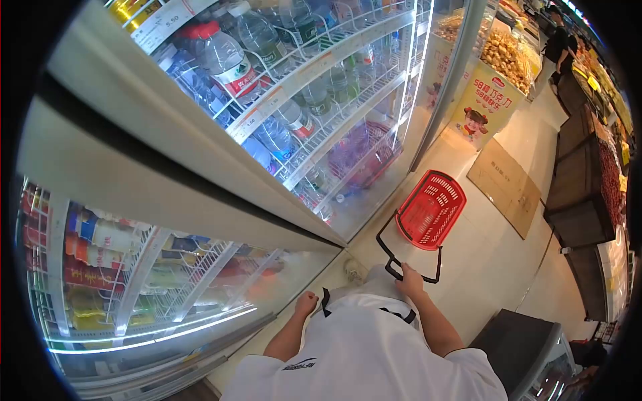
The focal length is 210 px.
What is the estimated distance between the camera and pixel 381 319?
37.1 centimetres

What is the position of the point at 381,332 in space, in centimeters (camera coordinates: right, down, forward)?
(9.9, 24.2, 32.2)

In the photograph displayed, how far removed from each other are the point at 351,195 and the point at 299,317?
2.372ft

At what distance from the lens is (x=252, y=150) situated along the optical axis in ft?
1.49

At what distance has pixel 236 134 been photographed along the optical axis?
31.5 cm

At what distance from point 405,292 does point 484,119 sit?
1469 mm

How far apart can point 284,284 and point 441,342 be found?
89.2 cm

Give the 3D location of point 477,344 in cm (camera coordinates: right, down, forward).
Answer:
(141.1, 133.4, 120.2)

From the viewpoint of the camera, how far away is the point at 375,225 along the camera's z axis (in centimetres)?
146.9

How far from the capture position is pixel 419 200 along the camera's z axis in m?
1.39

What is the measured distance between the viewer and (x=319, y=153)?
0.58 metres

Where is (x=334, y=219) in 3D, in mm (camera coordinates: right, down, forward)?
(34, 85, 1123)

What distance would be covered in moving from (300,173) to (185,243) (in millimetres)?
399

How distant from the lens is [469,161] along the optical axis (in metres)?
1.43

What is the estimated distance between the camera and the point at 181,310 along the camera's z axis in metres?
0.54

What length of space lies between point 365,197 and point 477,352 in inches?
41.57

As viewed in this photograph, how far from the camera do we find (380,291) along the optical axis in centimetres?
65.7
